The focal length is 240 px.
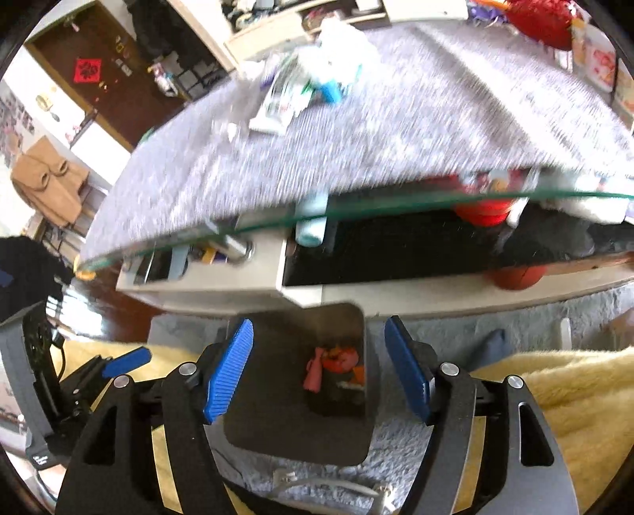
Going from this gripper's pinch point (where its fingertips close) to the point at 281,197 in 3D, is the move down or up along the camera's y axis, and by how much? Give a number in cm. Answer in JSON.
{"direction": "up", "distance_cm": 7.8}

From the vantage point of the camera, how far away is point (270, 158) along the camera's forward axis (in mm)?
184

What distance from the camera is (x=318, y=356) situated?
466 mm

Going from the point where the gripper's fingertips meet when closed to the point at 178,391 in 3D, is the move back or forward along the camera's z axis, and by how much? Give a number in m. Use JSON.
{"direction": "back", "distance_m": 0.071}

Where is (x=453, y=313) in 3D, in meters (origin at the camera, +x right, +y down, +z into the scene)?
(0.253, 0.098, 0.396)

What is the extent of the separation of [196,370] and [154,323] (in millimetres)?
895

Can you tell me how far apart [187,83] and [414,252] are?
238.8 cm

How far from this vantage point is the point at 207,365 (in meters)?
0.074

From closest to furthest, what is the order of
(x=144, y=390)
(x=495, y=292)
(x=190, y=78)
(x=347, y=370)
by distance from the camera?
(x=144, y=390) < (x=495, y=292) < (x=347, y=370) < (x=190, y=78)

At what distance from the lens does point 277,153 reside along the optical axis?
183 millimetres

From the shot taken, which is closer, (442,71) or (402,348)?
(402,348)

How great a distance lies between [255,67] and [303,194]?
237mm

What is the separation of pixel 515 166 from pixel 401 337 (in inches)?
4.66

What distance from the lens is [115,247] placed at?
0.872 feet

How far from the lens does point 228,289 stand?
14.30 inches

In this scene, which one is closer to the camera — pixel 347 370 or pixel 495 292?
pixel 495 292

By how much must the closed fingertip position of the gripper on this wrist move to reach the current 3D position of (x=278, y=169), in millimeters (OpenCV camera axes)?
(-30, -105, 43)

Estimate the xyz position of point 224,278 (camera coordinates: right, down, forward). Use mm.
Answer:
(-148, 29, 372)

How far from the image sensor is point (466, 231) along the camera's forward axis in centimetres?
27.0

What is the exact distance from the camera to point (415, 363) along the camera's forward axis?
76 millimetres

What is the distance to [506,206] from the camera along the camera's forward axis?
220 mm

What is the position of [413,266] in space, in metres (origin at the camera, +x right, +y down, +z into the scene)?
(0.116, 0.007, 0.280)

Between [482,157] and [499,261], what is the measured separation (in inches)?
7.55

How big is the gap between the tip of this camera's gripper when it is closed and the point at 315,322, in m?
0.159

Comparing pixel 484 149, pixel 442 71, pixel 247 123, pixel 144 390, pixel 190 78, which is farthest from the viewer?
pixel 190 78

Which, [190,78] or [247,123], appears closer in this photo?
[247,123]

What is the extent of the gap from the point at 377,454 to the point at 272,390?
246mm
